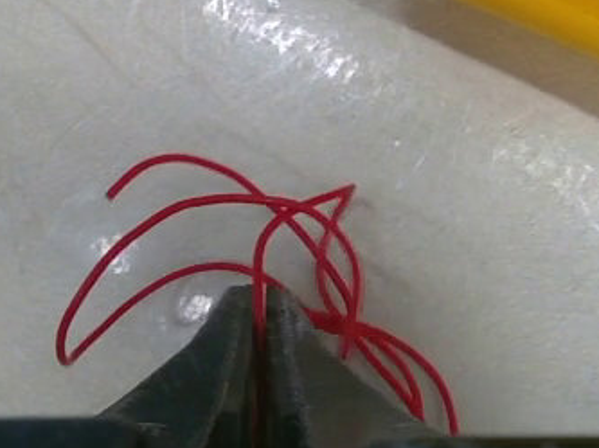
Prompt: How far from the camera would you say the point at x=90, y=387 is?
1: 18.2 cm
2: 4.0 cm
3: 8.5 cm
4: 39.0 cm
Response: 1

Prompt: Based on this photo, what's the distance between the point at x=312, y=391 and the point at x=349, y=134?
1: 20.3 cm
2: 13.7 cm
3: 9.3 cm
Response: 3

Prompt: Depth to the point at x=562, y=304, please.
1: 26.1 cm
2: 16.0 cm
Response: 2

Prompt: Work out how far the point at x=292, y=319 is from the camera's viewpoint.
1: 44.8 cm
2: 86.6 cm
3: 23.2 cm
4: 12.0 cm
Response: 4

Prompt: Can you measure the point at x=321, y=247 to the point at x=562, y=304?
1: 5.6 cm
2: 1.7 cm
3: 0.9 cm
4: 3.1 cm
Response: 1

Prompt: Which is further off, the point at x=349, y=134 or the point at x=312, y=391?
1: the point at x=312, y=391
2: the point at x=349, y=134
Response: 2

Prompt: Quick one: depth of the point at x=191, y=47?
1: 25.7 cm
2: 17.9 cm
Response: 2

